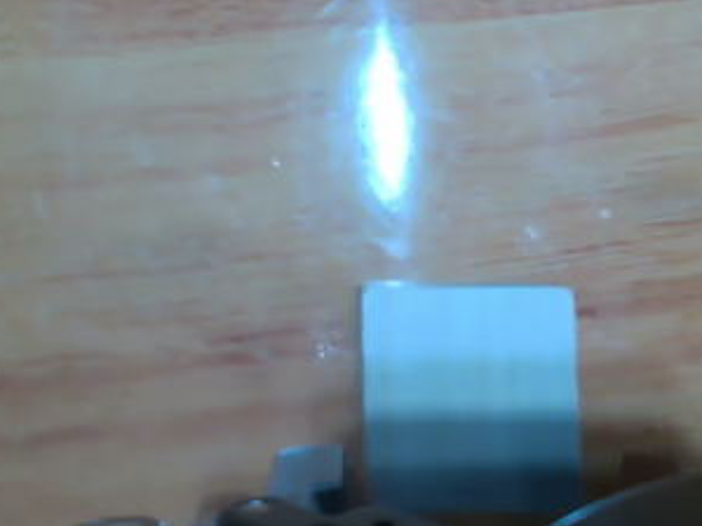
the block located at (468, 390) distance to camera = 29.0 cm
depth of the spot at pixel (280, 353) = 29.2 cm
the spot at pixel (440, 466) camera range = 28.9 cm
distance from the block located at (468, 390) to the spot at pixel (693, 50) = 11.2 cm
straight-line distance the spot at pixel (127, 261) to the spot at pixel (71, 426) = 4.7 cm
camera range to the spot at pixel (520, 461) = 28.9 cm
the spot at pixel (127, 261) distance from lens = 29.4 cm
